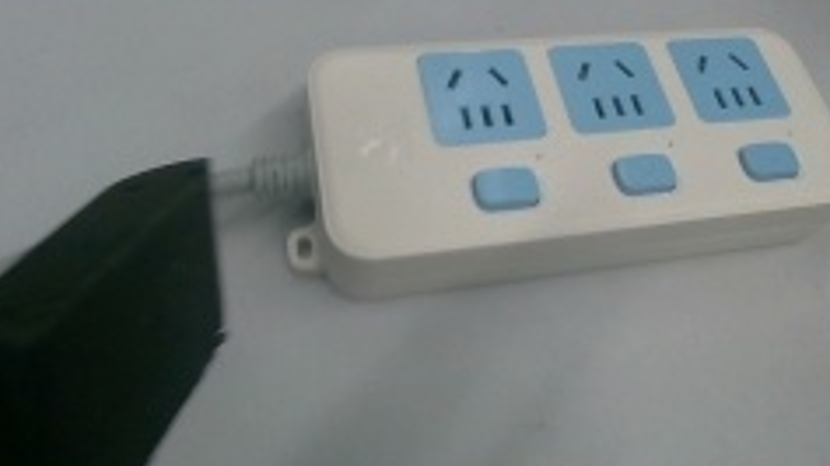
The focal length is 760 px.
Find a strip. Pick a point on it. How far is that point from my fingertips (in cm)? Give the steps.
Where the fingertips would meet: pixel (530, 198), depth ≈ 11.4 cm
Strip: pixel (576, 159), depth ≈ 22.1 cm
Forward = object depth - fingertip depth = 22.1 - 11.4 = 10.7 cm
Right of the fingertips ≈ 2.2 cm
Down from the fingertips ≈ -0.4 cm
Total distance = √(forward² + right² + down²) = √(10.7² + 2.2² + (-0.4)²) = 10.9 cm
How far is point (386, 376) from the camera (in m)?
0.21
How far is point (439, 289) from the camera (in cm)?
21.9
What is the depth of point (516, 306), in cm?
22.4
